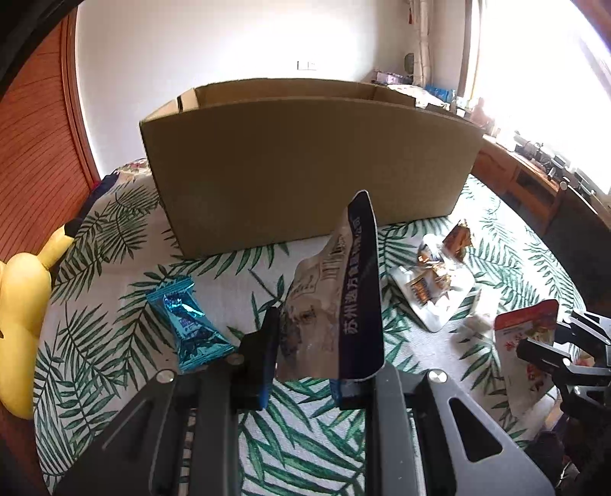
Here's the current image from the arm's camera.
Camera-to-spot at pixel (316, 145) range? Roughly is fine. Approx. 142 mm
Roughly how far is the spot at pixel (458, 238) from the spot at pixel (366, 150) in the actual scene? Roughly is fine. Approx. 125 mm
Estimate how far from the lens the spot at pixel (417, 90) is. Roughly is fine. Approx. 1347 mm
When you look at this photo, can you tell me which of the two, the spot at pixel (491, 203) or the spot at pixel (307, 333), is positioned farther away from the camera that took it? The spot at pixel (491, 203)
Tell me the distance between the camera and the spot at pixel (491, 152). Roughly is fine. Approx. 879 mm
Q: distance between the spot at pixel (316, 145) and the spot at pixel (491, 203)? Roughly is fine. Approx. 345 mm
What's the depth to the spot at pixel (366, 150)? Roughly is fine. Approx. 155 mm
